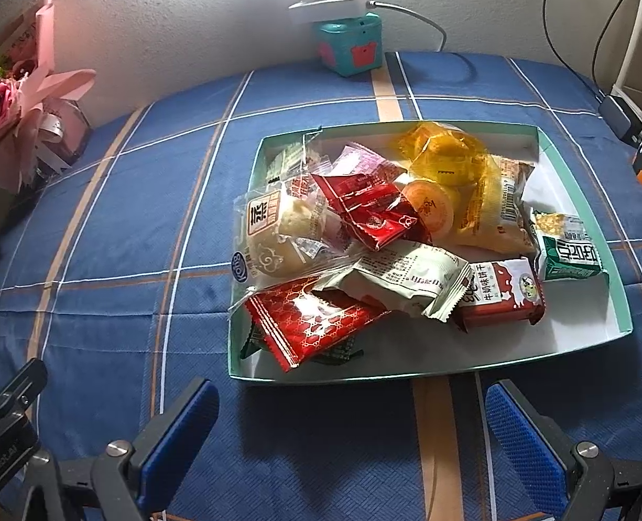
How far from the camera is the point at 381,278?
0.589 ft

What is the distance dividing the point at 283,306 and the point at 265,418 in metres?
0.081

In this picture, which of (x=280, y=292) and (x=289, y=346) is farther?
(x=280, y=292)

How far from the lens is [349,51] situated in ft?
1.234

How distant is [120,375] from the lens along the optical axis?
0.769 ft

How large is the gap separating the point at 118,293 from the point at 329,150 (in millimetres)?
259

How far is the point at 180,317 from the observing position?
0.834 ft

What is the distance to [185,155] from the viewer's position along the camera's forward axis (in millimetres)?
375

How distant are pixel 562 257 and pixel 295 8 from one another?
1.471 feet

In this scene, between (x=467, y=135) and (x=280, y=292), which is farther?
(x=467, y=135)

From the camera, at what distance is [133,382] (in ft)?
0.752

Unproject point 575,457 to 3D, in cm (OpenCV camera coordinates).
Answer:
(6.3, 4.9, 5.0)

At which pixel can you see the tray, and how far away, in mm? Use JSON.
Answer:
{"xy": [616, 285], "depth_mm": 172}

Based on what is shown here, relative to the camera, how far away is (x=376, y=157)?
263mm

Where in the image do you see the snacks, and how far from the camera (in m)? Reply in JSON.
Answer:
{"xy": [384, 241], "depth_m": 0.189}

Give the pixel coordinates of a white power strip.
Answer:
(328, 3)

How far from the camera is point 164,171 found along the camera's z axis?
0.367 meters

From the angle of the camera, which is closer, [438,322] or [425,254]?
[425,254]

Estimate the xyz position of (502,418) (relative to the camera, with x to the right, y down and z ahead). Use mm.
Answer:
(59, 51, 84)

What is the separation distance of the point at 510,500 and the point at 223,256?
0.294 m
